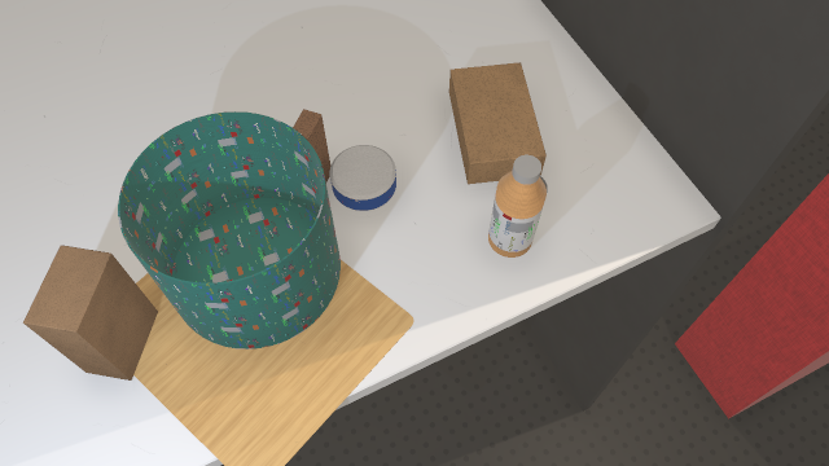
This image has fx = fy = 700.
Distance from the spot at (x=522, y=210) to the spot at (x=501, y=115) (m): 0.194 m
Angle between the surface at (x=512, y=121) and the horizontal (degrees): 0 degrees
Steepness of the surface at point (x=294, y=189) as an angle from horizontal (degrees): 90 degrees
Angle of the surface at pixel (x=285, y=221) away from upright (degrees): 90 degrees
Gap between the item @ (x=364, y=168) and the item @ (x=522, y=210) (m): 0.133 m
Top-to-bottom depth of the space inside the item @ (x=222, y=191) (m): 0.171 m
